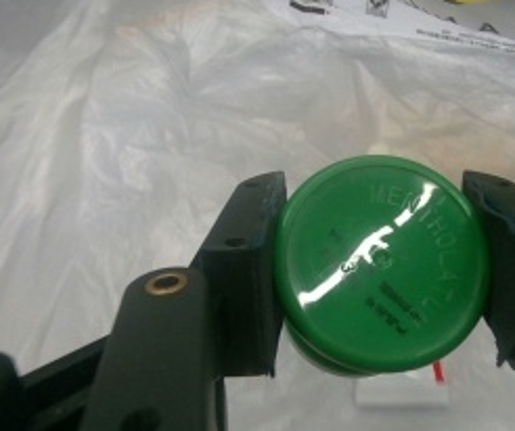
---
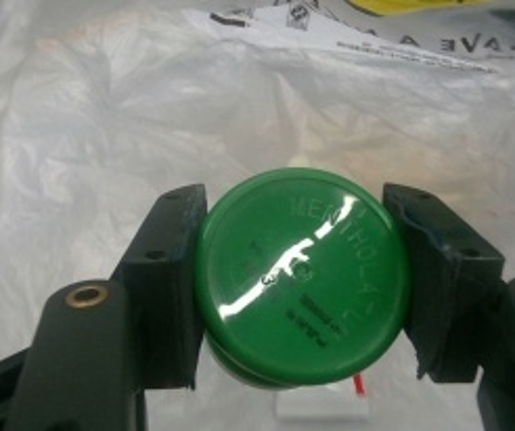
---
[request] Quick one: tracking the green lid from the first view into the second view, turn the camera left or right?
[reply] left
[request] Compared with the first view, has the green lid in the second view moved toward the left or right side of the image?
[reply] left
